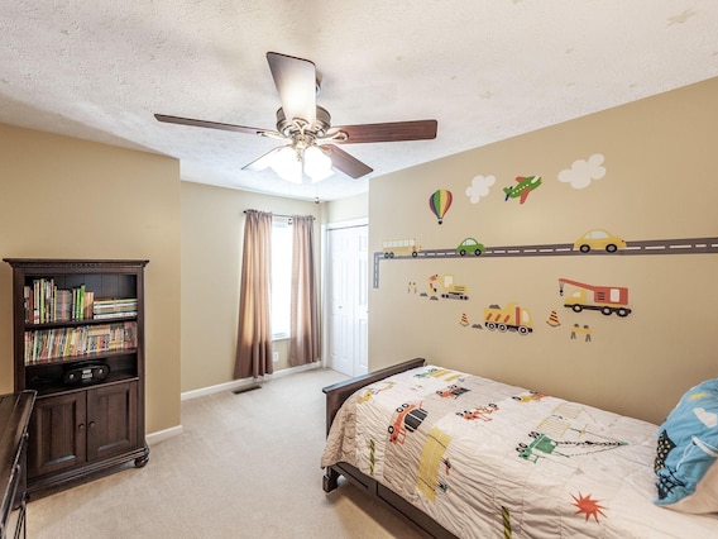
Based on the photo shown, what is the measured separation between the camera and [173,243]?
2.83m

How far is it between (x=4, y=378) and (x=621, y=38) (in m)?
4.05

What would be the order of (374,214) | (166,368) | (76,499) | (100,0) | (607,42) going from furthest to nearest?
(374,214) > (166,368) > (76,499) > (607,42) > (100,0)

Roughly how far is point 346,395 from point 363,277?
217cm

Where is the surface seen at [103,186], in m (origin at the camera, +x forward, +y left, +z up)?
(2.47, 2.05, 0.66)

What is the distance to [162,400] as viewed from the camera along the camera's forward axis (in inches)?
110

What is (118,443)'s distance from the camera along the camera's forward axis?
7.57ft

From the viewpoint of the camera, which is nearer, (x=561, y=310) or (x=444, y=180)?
(x=561, y=310)

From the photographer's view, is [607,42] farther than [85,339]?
No

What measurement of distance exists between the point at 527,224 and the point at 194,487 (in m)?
3.06

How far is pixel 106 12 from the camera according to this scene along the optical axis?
3.91ft

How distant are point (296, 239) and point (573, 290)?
10.8 ft

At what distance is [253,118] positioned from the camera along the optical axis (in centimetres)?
209

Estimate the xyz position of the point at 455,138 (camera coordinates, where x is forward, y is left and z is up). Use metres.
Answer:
(2.53, -0.74, 1.01)

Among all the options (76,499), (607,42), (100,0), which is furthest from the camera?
(76,499)

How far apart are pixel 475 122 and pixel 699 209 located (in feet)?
4.30

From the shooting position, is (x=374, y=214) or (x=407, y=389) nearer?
(x=407, y=389)

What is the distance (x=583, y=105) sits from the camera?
2.06 metres

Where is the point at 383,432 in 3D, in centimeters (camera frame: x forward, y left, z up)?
(199, -14, -100)

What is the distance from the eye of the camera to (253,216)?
159 inches

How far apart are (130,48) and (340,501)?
2.80 m

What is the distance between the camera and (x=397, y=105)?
6.48 ft

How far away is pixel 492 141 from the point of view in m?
2.60
